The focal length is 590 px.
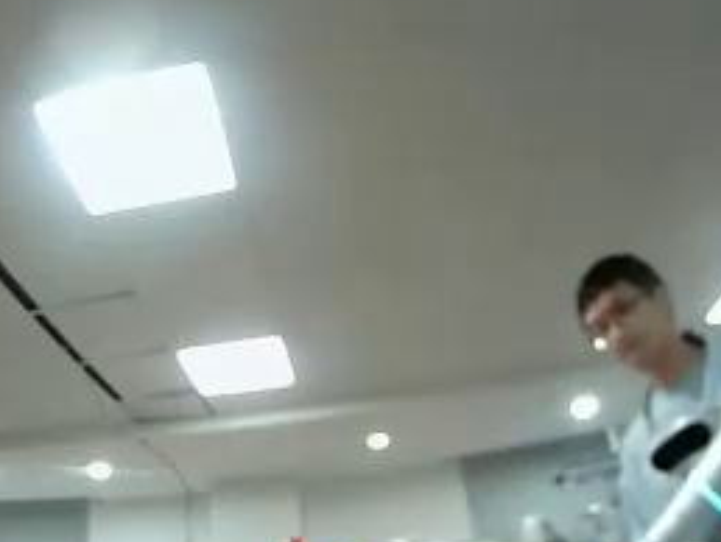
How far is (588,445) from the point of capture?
524.9 cm

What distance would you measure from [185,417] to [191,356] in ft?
2.98

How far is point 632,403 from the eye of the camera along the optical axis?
499.4cm

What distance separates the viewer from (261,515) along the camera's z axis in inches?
193.38

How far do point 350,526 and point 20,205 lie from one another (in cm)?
400.5

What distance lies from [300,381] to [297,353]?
379 millimetres

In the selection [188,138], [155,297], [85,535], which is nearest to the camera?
[188,138]

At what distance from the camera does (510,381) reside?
4.20m

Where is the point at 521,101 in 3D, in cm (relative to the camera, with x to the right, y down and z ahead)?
(60.1, -63.3, 209.1)

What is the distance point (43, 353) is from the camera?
2.94 meters

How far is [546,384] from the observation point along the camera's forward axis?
4234 mm

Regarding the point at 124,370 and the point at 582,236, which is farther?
the point at 124,370

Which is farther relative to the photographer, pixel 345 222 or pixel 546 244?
pixel 546 244

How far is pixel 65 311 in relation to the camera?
268.3 centimetres

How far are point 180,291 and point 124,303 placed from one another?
11.49 inches

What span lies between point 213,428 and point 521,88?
3028 mm

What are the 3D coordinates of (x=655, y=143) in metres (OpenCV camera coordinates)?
(1.306, -0.583, 2.357)

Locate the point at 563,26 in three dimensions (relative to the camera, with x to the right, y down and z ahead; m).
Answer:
(0.695, -0.835, 1.811)

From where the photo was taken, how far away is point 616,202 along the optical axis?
2.68m

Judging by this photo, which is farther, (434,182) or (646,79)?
(434,182)

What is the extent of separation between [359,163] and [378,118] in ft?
0.75

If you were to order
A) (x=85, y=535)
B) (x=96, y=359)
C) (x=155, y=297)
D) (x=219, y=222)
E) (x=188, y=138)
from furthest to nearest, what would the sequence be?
(x=85, y=535), (x=96, y=359), (x=155, y=297), (x=219, y=222), (x=188, y=138)

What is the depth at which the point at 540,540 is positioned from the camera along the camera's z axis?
1879 mm
